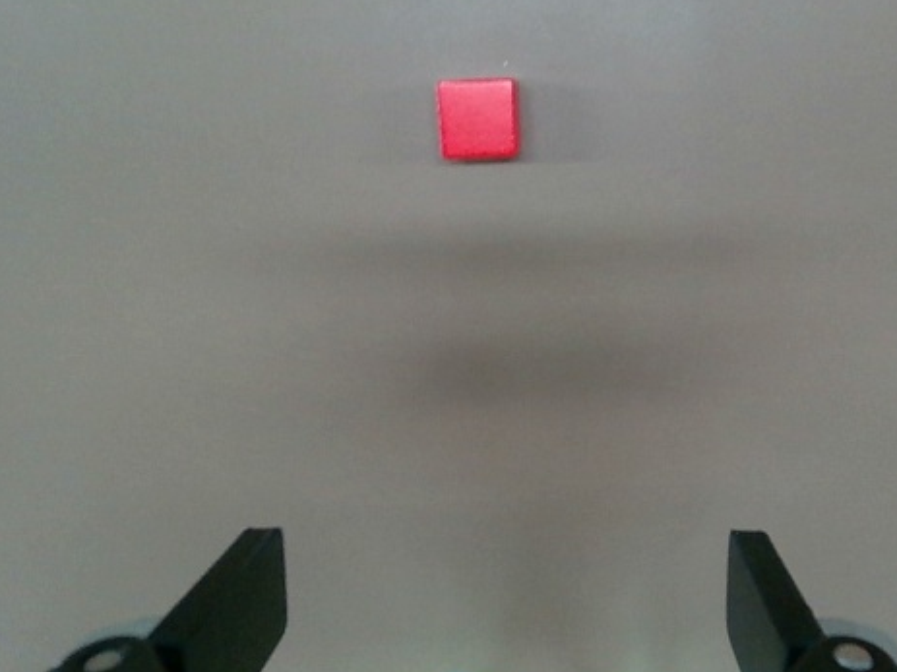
Say the move that gets the fingers lined up with the red block seen at <477, 117>.
A: left 4.1 centimetres, down 12.8 centimetres
B: left 4.1 centimetres, up 12.8 centimetres
C: right 4.1 centimetres, down 12.8 centimetres
D: right 4.1 centimetres, up 12.8 centimetres
B
how far forward must the claw go to be level with the red block seen at <477, 117>
A: 33.0 centimetres
B: 49.1 centimetres
A
